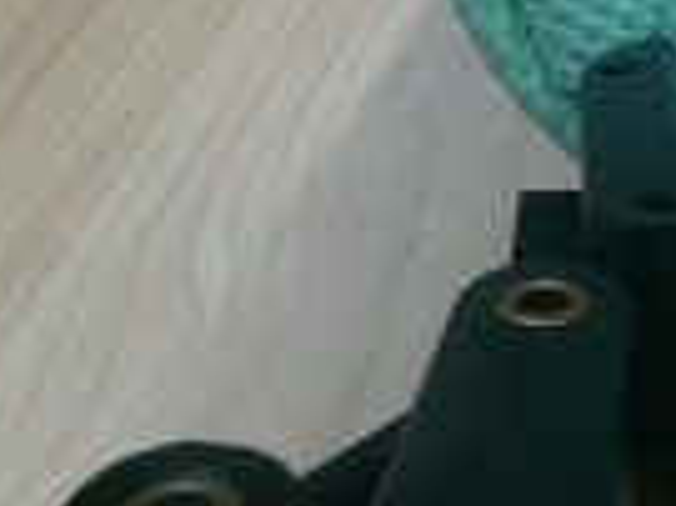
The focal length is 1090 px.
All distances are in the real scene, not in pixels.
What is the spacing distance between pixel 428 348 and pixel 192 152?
0.059 metres

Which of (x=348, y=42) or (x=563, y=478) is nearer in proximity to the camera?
(x=563, y=478)

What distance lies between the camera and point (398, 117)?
0.669 ft

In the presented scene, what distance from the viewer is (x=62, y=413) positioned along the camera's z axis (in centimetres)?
20.0

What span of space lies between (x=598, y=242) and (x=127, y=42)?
0.163 m

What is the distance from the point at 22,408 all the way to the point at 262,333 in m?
0.041

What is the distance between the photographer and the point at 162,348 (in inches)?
7.86

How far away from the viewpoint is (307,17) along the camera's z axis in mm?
216

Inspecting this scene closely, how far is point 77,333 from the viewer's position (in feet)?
0.671

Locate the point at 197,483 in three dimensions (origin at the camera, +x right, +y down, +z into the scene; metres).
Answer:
(-0.007, 0.013, 0.066)

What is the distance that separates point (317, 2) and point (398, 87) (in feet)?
0.085

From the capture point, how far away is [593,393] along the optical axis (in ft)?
0.210

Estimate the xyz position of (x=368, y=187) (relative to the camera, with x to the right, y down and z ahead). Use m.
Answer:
(0.006, -0.012, 0.200)

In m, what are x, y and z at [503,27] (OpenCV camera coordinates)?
(0.016, -0.022, 0.105)

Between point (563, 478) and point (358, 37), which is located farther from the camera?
point (358, 37)

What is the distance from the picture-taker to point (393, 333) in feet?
0.623

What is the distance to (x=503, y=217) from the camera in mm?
192

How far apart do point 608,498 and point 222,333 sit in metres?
0.144

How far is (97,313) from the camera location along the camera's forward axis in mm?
205
